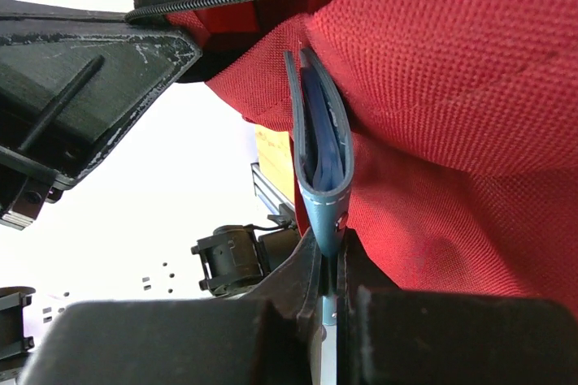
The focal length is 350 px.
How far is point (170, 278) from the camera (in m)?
0.432
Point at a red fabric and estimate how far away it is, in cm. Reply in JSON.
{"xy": [492, 58], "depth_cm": 7.7}
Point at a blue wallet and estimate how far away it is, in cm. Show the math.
Position in the image: (324, 162)
Edges: (295, 155), (352, 150)
Apparent size = sqrt((352 - 295)**2 + (155 - 150)**2) = 57 px
Actual size ~ 1.6 cm
Depth = focal length * actual size / apparent size = 350 * 1.6 / 57 = 9.8 cm
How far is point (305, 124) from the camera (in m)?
0.104
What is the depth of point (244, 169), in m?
0.756
